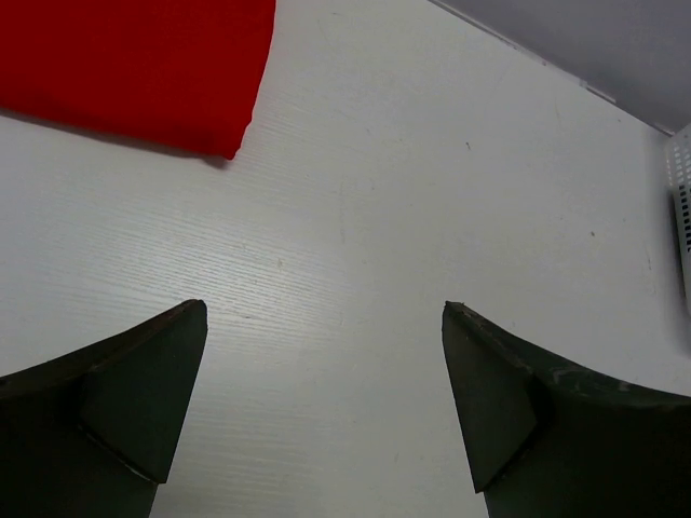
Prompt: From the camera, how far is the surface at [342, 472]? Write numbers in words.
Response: thirty-three centimetres

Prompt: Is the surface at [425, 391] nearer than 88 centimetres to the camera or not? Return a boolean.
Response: true

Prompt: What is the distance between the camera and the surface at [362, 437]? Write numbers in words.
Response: thirty-five centimetres

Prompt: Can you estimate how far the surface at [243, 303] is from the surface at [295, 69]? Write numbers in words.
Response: twenty-two centimetres

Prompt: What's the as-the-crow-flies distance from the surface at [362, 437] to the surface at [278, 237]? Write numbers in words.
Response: eighteen centimetres

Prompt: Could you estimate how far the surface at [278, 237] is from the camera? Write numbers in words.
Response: thirty-five centimetres

